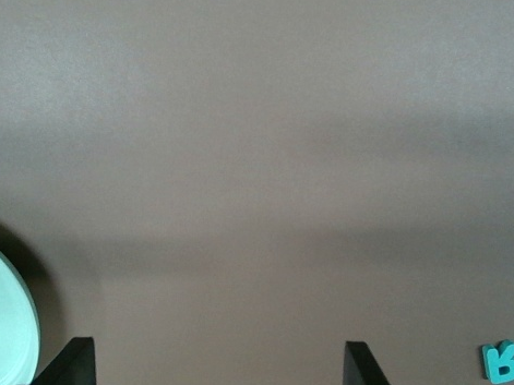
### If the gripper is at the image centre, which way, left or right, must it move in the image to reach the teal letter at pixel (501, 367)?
right

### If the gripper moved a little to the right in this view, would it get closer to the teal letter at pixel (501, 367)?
yes

